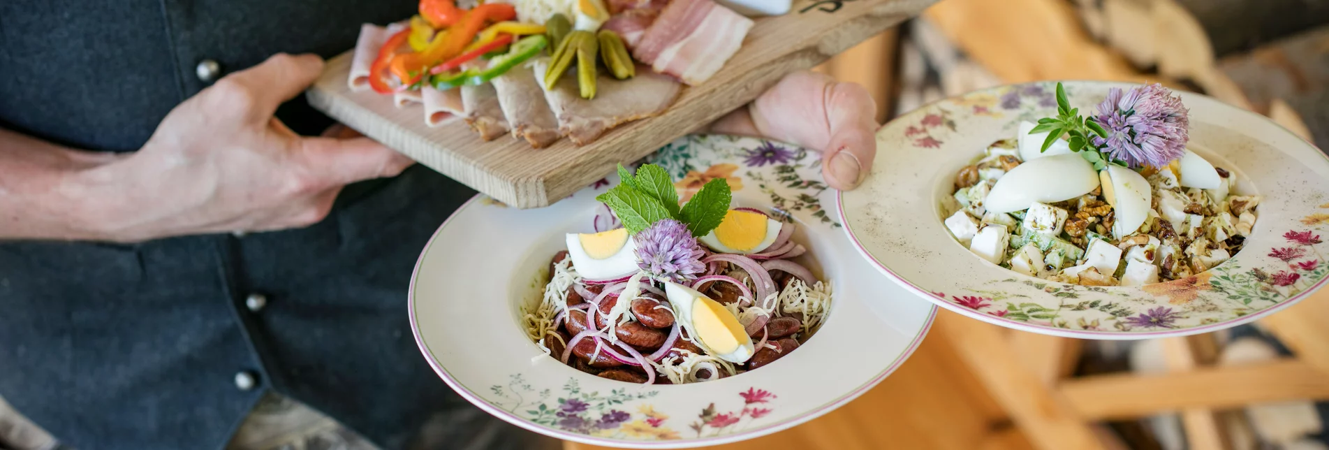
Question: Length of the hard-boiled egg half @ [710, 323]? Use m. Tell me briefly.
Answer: 0.056 m or so.

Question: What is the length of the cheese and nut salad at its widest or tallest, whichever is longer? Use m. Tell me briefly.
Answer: I'd say 0.164 m.

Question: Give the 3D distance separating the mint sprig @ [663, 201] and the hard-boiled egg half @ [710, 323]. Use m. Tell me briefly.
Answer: Estimated: 0.074 m.

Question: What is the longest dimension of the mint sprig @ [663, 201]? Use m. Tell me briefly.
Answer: I'd put the mint sprig @ [663, 201] at 0.070 m.

